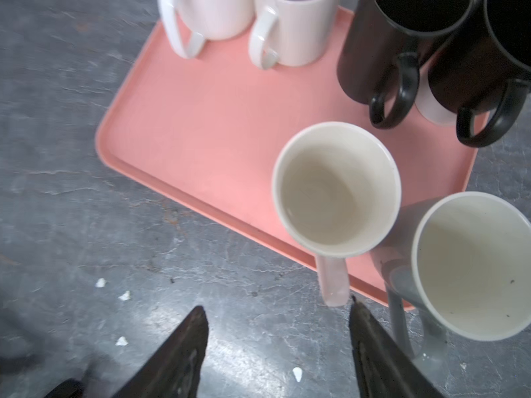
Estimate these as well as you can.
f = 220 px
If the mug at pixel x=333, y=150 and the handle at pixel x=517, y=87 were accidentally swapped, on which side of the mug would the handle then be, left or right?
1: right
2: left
2
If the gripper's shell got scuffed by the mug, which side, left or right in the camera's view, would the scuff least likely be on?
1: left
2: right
1
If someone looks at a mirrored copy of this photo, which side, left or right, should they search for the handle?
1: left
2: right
1
